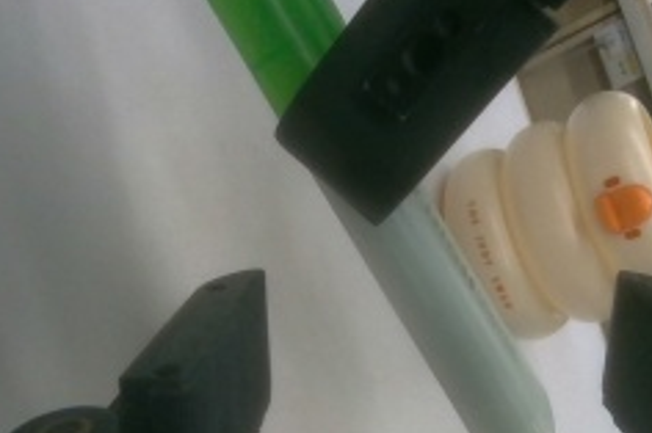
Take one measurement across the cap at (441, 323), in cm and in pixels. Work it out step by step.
Physical size ≈ 1.6 cm
Edge pixels: (412, 341), (485, 297)
Apparent size = sqrt((485 - 412)^2 + (341 - 297)^2) = 85 px
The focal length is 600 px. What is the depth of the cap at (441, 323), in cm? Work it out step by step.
Distance from the camera = focal length * physical size / apparent size = 600 * 1.6 / 85 = 11.3 cm
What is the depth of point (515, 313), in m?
0.282
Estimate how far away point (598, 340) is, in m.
0.460
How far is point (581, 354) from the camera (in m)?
0.414
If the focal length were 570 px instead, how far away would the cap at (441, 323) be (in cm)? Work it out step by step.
Distance from the camera = focal length * physical size / apparent size = 570 * 1.6 / 85 = 10.7 cm
